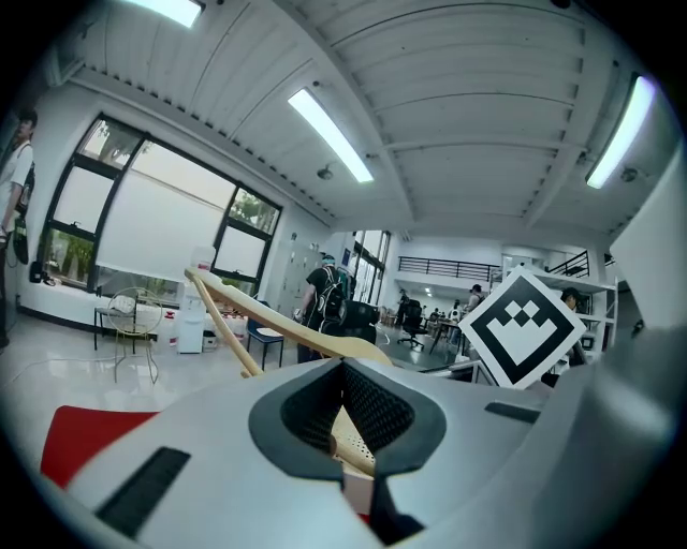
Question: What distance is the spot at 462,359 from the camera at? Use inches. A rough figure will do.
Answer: 55 inches

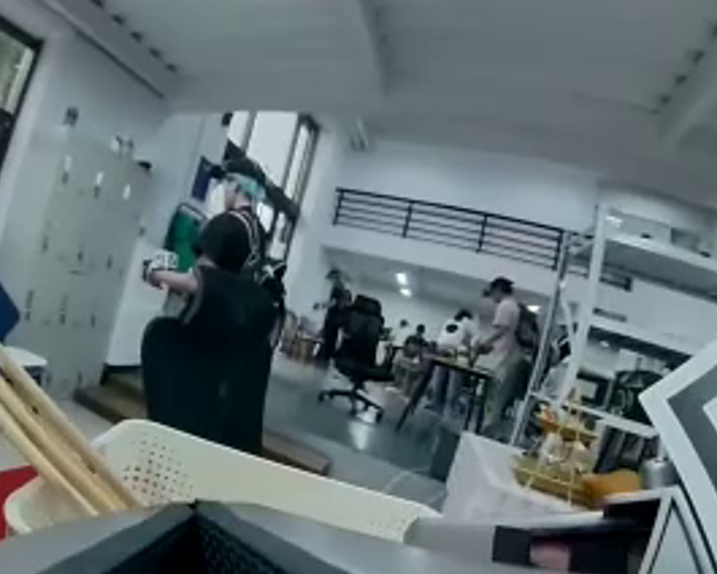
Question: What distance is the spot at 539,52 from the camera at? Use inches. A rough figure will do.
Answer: 97 inches

